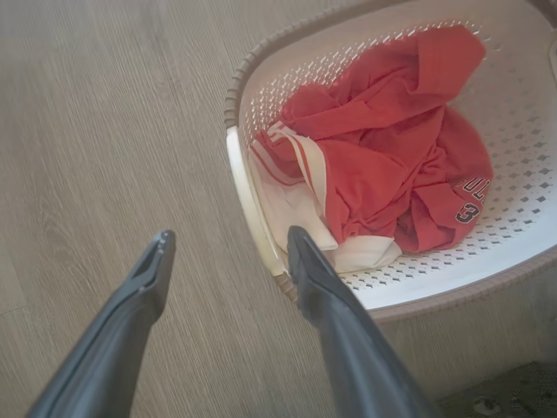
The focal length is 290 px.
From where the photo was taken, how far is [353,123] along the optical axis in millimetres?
300

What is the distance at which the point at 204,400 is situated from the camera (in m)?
0.369

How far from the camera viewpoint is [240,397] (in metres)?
0.376

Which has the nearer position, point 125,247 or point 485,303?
point 125,247

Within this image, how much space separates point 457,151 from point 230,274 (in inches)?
12.03

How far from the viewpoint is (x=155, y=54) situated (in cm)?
35.1

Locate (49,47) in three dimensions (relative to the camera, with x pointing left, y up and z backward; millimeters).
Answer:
(311, 221, -334)

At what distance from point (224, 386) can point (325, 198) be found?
0.286 m

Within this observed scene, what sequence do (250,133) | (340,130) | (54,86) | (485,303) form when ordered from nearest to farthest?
(250,133) → (340,130) → (54,86) → (485,303)

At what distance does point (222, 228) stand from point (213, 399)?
0.226m

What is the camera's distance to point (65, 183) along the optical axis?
34.6 centimetres

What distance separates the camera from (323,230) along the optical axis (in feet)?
0.972

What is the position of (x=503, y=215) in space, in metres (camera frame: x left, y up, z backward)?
(-0.224, -0.006, -0.310)

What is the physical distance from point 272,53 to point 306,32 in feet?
0.104

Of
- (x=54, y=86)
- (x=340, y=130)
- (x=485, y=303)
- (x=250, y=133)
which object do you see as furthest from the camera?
(x=485, y=303)

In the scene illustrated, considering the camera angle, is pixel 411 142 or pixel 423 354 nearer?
pixel 411 142

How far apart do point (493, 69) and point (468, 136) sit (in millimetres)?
73

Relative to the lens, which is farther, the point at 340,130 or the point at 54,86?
the point at 54,86

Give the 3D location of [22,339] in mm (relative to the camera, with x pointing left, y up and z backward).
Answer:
(353, -183, -346)

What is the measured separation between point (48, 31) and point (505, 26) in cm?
52.3

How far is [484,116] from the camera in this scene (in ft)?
1.067

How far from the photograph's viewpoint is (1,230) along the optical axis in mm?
340

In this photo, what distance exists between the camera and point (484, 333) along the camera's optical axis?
40.8 centimetres
